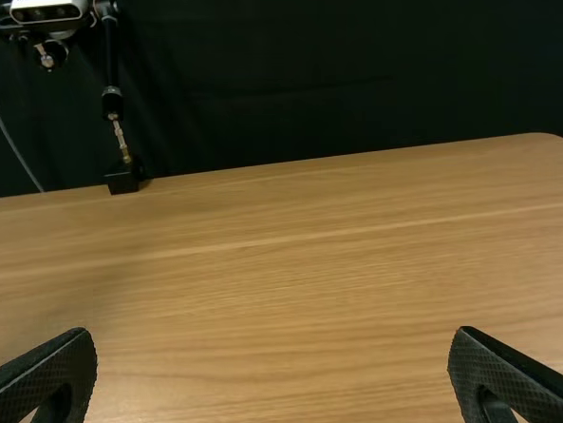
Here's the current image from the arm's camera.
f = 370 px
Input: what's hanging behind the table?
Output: a dark curtain or cloth
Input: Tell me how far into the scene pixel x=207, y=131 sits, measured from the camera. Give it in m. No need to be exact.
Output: 0.70
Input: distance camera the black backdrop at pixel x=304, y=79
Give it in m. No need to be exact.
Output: 0.66
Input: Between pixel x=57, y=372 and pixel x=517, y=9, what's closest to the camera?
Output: pixel x=57, y=372
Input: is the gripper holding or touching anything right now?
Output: No, the fingers are open with nothing between them.
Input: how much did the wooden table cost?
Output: Can't tell the table's price from a photo.
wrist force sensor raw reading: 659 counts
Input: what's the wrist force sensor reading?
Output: It's reading 659 counts.
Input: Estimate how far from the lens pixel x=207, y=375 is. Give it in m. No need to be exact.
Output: 0.27
